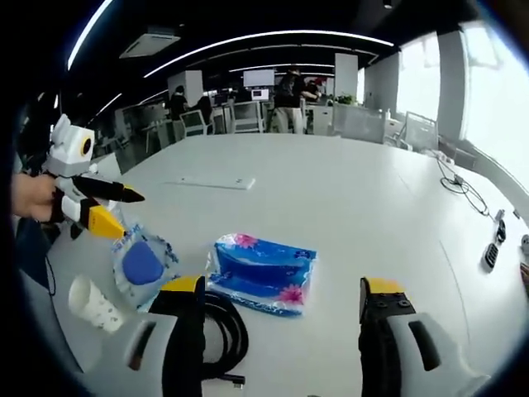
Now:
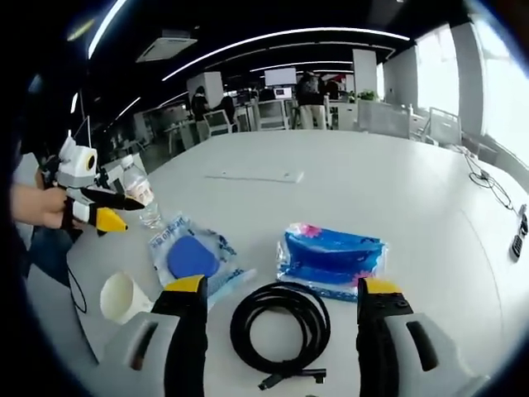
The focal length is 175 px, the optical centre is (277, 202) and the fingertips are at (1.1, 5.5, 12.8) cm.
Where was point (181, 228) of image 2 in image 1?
[136, 234]
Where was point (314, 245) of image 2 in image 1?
[242, 257]
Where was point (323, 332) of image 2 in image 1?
[242, 341]
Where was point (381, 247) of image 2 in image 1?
[308, 264]
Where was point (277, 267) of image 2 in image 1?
[208, 276]
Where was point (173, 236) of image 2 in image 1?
[130, 242]
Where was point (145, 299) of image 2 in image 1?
[101, 299]
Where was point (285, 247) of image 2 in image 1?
[215, 257]
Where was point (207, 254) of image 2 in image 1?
[155, 260]
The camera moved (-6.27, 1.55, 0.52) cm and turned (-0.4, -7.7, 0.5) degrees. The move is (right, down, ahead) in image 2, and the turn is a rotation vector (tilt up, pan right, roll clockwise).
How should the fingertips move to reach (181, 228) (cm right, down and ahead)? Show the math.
Match in image 1: (136, 234)
Lens distortion: too large to triangulate
Estimated depth ≈ 29.9 cm
Right of the camera ≈ -18.7 cm
Down from the camera ≈ 5.0 cm
Offset = (right, down, depth) − fingertips = (-18.7, 5.0, 29.9) − (1.1, 5.5, 12.8) = (-19.8, -0.5, 17.1) cm
Between the fingers? no
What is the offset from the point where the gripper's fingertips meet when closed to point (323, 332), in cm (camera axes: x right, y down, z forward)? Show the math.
Match in image 1: (242, 341)
Lens distortion: too large to triangulate
Estimated depth ≈ 14.0 cm
Right of the camera ≈ 4.7 cm
Down from the camera ≈ 13.4 cm
Offset = (right, down, depth) − fingertips = (4.7, 13.4, 14.0) − (1.1, 5.5, 12.8) = (3.6, 7.9, 1.2) cm
Between the fingers? no
